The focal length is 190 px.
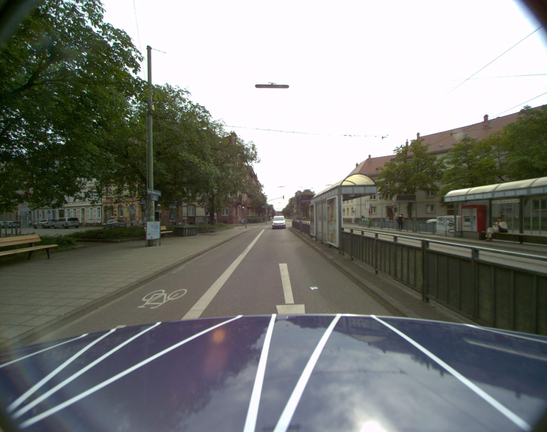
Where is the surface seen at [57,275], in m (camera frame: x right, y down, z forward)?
(-6.12, 1.61, 5.42)

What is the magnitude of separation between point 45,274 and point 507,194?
17.6 meters

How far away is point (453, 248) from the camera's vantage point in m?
9.24

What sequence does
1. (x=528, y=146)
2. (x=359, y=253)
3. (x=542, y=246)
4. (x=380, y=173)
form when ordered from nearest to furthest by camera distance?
(x=359, y=253) → (x=542, y=246) → (x=528, y=146) → (x=380, y=173)

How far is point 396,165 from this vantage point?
32533mm

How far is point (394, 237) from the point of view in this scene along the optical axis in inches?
558

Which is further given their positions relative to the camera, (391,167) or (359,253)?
(391,167)

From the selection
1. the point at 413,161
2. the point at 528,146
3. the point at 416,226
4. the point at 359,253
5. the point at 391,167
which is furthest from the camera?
the point at 391,167

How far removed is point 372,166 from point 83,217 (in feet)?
206

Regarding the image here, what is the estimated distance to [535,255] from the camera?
7.28 meters

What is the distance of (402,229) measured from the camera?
58.6ft

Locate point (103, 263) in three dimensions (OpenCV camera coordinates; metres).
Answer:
(-6.00, 1.60, 6.72)

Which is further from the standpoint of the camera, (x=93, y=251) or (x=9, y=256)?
(x=93, y=251)

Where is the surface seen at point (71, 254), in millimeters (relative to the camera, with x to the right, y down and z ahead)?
(-8570, 1525, 8083)

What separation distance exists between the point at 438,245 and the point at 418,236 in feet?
10.7

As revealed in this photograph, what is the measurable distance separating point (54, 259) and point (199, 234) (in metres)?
10.1

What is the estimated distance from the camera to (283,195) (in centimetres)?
4446

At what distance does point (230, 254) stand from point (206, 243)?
3.90 meters

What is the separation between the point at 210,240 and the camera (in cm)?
1363

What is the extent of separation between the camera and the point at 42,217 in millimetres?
45619

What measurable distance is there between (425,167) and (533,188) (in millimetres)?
29815

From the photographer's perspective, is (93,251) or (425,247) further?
(425,247)

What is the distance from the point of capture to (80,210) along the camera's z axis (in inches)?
1555
